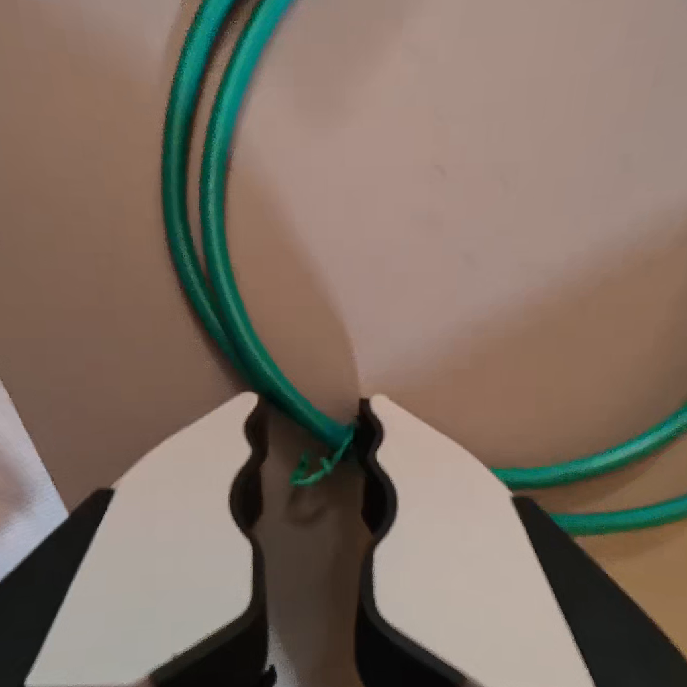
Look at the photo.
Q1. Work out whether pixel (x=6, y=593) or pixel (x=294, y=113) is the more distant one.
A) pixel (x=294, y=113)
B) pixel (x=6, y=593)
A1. A

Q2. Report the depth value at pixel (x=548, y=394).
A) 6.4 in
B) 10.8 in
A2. A

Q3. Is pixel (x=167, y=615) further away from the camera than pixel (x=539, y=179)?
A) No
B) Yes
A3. A

